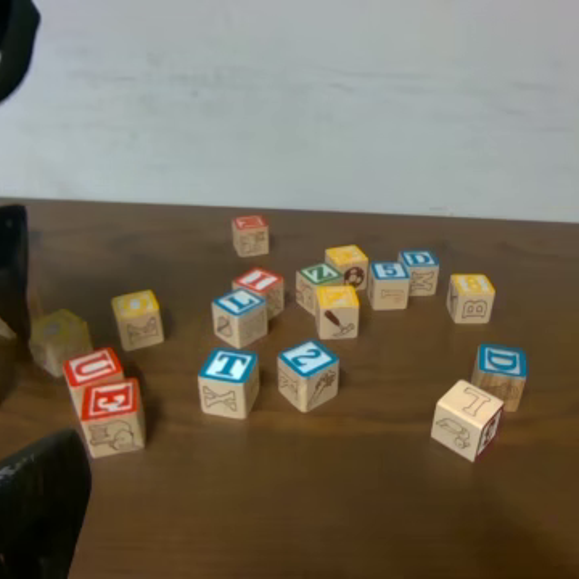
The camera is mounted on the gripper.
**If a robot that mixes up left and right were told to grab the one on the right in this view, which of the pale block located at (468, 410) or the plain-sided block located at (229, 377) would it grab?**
the plain-sided block

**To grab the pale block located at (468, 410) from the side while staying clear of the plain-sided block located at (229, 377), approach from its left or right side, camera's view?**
right

